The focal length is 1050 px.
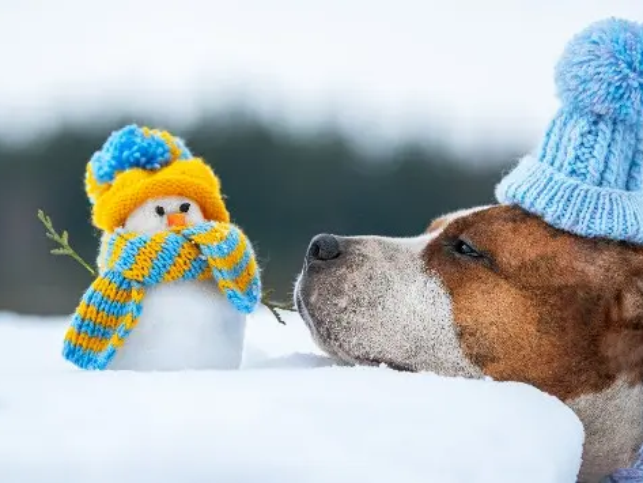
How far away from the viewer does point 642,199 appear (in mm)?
2620

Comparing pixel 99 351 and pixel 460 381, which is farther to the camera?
pixel 99 351

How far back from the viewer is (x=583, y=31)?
2.63 metres

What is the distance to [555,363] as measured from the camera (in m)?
2.53

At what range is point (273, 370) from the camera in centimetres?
217

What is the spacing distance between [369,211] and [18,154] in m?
7.28

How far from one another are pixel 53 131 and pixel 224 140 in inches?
136

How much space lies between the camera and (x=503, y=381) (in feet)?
8.07

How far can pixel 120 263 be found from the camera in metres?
2.58

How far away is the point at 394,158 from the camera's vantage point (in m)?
18.9

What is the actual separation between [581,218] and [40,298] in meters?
14.1

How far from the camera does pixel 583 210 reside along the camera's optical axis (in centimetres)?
256

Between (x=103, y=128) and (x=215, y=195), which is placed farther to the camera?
(x=103, y=128)

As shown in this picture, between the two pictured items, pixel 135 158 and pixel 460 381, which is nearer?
pixel 460 381

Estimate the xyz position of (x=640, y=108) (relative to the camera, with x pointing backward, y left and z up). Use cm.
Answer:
(-254, -78, 33)

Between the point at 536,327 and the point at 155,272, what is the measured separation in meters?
0.94

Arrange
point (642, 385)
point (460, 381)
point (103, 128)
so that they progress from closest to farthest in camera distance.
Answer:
1. point (460, 381)
2. point (642, 385)
3. point (103, 128)

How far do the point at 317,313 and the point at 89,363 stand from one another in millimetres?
569

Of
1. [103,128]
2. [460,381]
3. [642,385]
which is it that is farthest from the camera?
[103,128]

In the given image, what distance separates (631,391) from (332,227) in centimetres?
1766

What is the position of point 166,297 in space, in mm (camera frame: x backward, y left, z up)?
(-2617, 385, -139)

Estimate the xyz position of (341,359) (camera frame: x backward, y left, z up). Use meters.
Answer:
(-2.63, -0.05, -0.30)

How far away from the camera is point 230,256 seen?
262 cm
